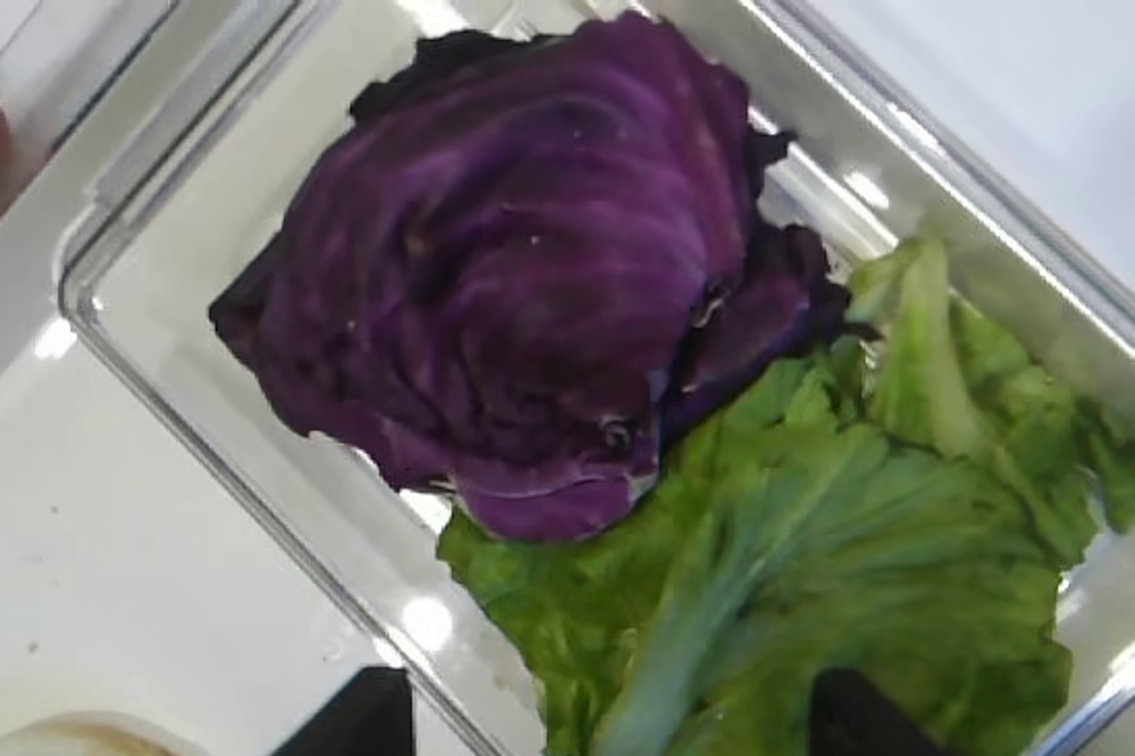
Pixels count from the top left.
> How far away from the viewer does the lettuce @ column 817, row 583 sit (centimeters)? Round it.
19 cm
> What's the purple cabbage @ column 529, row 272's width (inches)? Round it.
4 in
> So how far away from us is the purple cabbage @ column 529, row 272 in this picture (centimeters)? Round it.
19 cm
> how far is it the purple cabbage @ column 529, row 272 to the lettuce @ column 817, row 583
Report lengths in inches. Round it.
3 in
